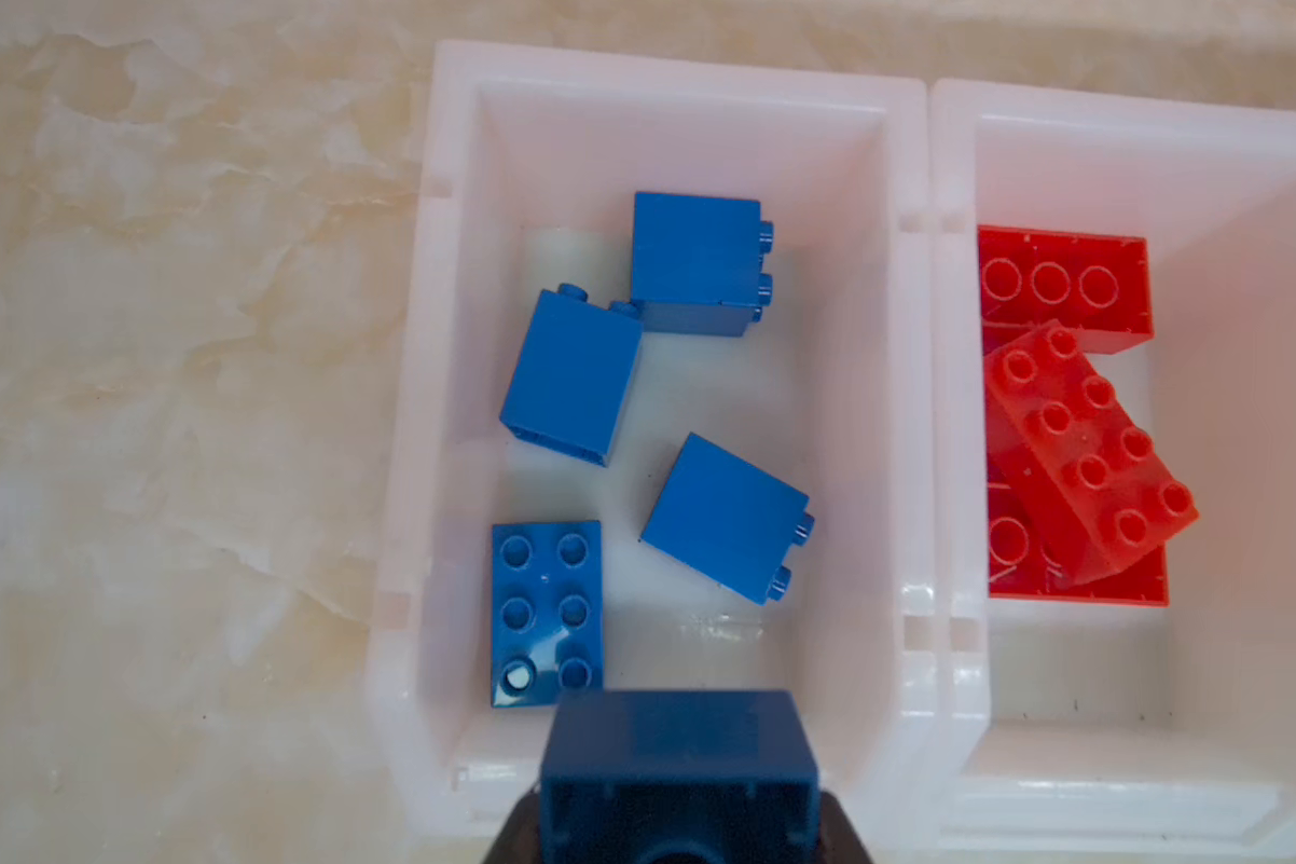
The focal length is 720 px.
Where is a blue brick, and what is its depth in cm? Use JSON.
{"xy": [577, 357], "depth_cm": 20.5}
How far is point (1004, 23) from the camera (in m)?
0.269
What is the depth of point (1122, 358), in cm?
24.9
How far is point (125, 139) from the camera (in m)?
0.241
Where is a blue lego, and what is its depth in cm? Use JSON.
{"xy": [678, 780], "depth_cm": 7.7}
